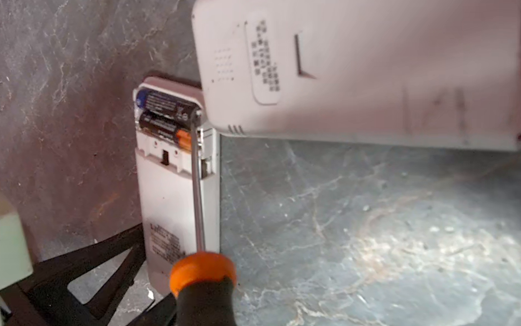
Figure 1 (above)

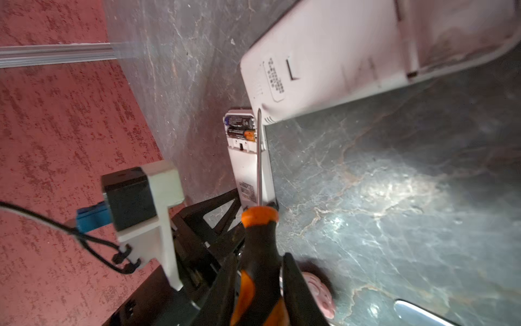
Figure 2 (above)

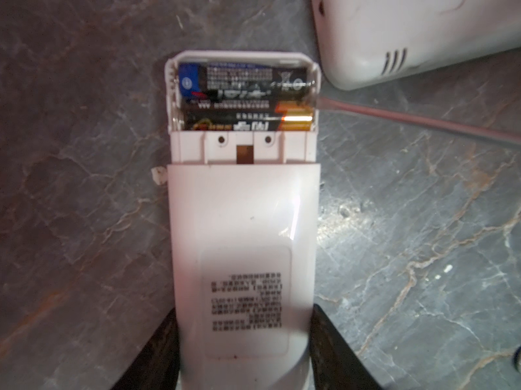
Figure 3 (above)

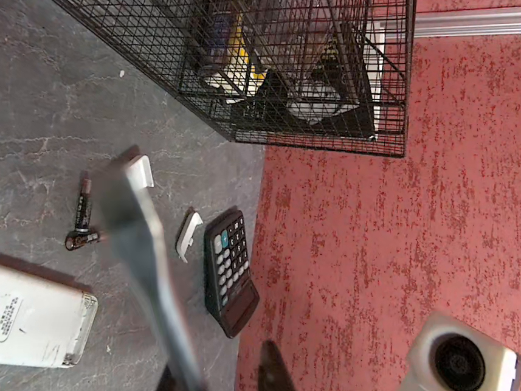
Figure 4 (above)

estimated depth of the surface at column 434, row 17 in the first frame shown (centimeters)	9.5
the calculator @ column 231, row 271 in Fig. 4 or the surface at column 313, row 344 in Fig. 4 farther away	surface at column 313, row 344 in Fig. 4
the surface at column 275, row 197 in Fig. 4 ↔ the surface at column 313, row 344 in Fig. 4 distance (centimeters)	25.7
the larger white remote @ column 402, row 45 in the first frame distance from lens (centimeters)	10.1
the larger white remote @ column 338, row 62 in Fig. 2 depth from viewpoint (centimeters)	9.0
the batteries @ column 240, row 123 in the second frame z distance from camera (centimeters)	17.6
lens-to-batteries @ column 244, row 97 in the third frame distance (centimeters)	7.3
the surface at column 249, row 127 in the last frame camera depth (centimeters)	61.1
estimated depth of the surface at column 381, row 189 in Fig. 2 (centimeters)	11.2
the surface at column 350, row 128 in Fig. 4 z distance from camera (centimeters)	56.0
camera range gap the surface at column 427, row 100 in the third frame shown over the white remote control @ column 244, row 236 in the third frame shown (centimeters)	2.1
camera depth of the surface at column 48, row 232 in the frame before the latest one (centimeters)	8.2
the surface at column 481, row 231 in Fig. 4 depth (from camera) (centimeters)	73.3
